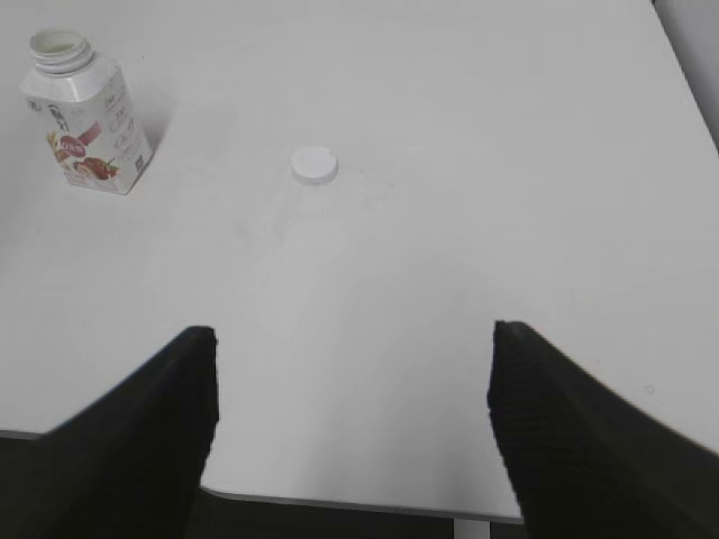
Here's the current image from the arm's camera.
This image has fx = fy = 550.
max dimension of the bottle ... 13 centimetres
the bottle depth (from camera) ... 38 centimetres
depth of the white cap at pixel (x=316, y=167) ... 47 centimetres
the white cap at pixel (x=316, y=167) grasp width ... 4 centimetres
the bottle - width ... 6 centimetres
